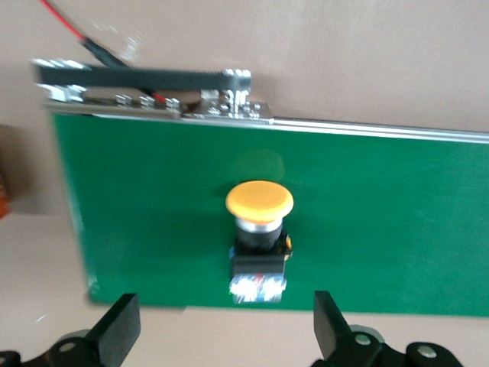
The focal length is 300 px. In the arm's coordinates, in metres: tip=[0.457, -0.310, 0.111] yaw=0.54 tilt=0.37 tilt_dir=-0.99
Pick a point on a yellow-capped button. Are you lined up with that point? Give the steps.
Yellow-capped button: pixel (259, 233)
Spot straight below the gripper: (229, 262)
Gap right in the image ≈ 0.020 m
Gap up in the image ≈ 0.021 m
Image right, in the arm's axes = (cos(yaw), sin(yaw)) = (cos(0.54), sin(0.54)) = (0.858, 0.514)
Image up, in the arm's axes = (-sin(yaw), cos(yaw)) = (-0.514, 0.858)
Move = gap right × image right + gap up × image up = 0.020 × (0.858, 0.514) + 0.021 × (-0.514, 0.858) = (0.006, 0.028) m
New position = tip + move = (0.457, -0.310) + (0.006, 0.028) = (0.463, -0.282) m
Distance to move = √(0.006² + 0.028²) = 0.029 m
Lined up (within 0.02 m)? 0.029 ≥ 0.02, so no
